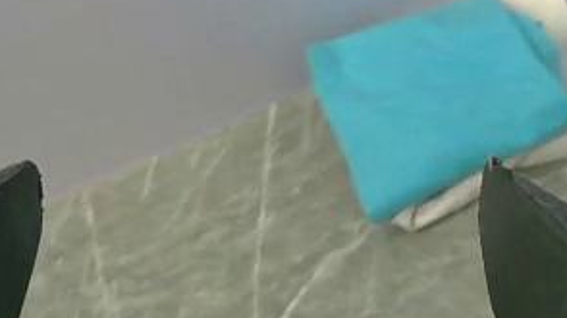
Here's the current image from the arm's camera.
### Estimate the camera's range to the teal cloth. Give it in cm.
68.6

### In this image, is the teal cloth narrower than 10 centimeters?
no

